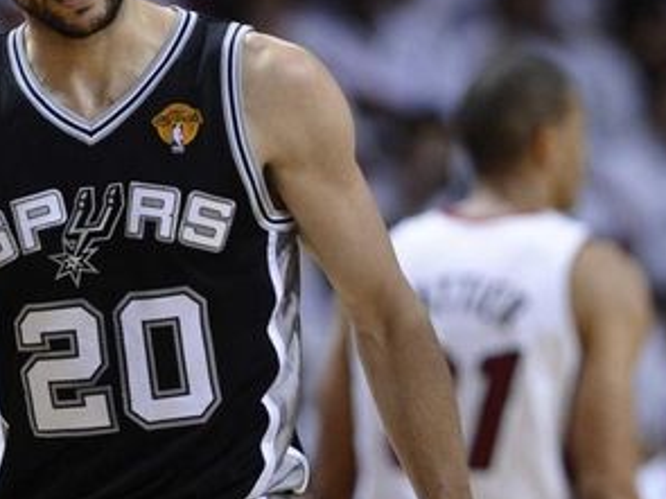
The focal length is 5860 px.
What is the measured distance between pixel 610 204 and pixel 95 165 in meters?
19.5

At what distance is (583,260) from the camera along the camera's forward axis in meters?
16.0

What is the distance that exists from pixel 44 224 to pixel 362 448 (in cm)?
508

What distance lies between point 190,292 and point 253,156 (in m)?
0.30

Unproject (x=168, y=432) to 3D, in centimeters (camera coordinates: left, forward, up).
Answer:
(32, 1155, -36)

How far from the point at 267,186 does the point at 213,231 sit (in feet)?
0.52

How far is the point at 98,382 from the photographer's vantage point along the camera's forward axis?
11.6 m

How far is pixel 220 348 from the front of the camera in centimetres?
1164

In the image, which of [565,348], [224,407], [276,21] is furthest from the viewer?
[276,21]

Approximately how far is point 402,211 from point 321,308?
122 centimetres

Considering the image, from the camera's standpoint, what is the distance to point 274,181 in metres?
11.7

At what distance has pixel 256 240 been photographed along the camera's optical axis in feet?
38.6

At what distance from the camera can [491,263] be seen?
634 inches

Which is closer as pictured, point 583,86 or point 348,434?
point 348,434

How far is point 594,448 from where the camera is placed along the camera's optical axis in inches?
630

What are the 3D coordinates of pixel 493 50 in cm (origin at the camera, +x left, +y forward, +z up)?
(-87, 3187, 108)

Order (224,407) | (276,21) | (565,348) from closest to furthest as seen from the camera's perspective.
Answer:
(224,407), (565,348), (276,21)

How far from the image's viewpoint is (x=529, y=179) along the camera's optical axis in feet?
54.2

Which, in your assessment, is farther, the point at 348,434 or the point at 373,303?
the point at 348,434

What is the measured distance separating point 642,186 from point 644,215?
0.17 m

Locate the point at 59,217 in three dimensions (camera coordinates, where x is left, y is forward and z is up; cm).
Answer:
(55, 1173, 6)

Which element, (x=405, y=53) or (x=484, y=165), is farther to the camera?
(x=405, y=53)

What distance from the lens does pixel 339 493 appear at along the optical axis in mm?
16971
